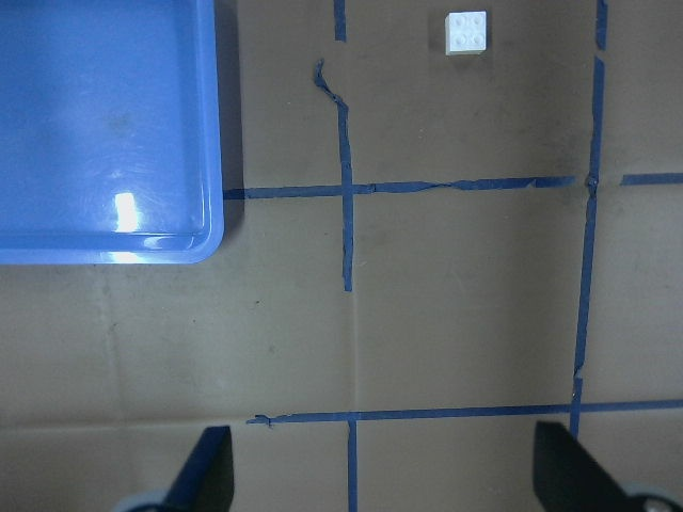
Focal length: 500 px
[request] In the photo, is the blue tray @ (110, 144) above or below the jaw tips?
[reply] above
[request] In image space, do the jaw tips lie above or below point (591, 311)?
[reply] below
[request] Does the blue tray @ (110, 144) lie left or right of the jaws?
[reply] left
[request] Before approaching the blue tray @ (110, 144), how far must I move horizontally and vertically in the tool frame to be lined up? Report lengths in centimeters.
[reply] left 23.3, up 12.8
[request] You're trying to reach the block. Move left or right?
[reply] right
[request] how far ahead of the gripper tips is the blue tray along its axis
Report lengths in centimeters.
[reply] 32.2
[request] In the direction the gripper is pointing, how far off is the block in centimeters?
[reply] 29.8
